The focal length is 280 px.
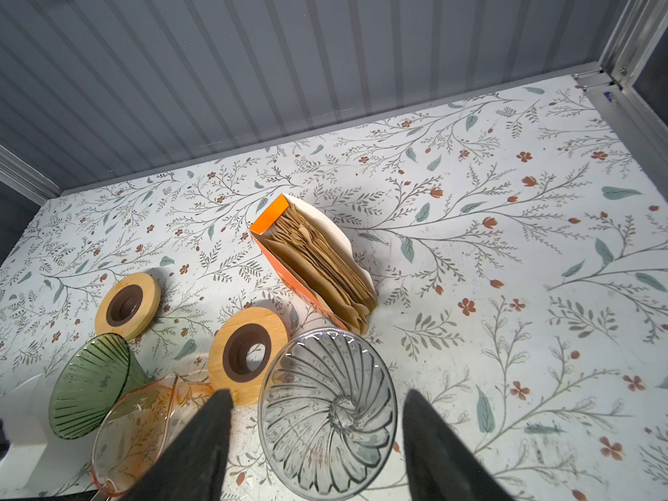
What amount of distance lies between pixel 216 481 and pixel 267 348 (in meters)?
0.246

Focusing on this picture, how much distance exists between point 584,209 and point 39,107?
0.910 metres

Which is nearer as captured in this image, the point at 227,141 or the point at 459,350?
the point at 459,350

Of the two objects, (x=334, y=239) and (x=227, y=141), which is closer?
(x=334, y=239)

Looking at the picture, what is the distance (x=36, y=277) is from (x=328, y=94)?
0.656 m

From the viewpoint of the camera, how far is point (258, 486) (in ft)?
0.917

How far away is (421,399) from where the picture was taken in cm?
8.9

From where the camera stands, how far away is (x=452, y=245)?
1.139ft

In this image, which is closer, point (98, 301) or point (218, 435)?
point (218, 435)

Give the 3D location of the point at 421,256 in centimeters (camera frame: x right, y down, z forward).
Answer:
(10.5, 0.6, 35.0)

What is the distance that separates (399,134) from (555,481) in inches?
16.44

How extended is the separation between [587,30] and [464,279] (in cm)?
40.1

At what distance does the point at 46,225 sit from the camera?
0.606 meters

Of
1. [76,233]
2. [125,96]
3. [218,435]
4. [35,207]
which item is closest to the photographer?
[218,435]

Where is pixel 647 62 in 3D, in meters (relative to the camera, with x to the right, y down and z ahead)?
(0.426, -0.240, 0.407)

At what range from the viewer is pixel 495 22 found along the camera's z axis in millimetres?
412

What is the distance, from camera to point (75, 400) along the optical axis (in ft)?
0.982

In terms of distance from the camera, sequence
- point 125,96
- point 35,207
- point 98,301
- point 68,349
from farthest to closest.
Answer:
point 35,207 → point 125,96 → point 98,301 → point 68,349

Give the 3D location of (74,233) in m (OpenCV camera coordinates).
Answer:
(-0.549, -0.035, 0.565)

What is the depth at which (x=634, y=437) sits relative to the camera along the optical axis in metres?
0.235

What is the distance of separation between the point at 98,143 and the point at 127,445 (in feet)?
1.990

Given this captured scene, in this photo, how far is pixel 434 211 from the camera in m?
0.377

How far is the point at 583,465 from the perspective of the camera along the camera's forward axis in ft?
0.767
